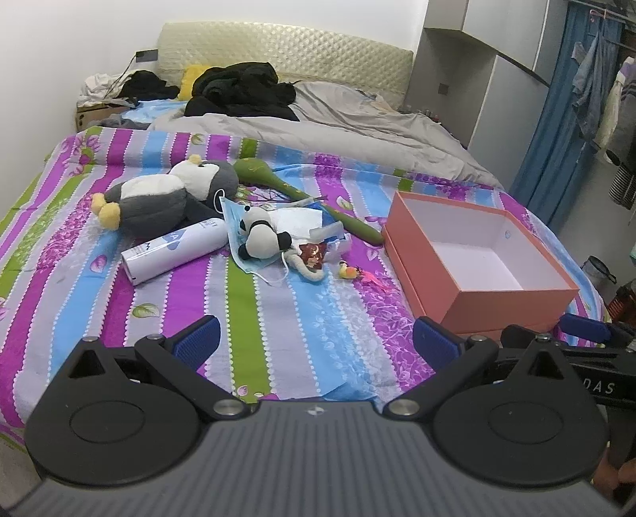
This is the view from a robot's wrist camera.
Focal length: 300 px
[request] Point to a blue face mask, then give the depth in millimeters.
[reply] <234, 222>, 560 mm
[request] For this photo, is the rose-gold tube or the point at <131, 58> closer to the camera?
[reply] This image doesn't seem to have a rose-gold tube in it.
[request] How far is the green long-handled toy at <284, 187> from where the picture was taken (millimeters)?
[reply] Roughly 722 mm.
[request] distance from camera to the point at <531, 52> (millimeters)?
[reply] Roughly 1414 mm.
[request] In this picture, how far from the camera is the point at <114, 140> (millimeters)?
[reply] Roughly 707 mm.
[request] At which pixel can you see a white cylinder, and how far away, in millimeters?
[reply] <175, 250>, 460 mm
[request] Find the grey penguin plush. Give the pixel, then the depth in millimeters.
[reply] <167, 194>, 498 mm
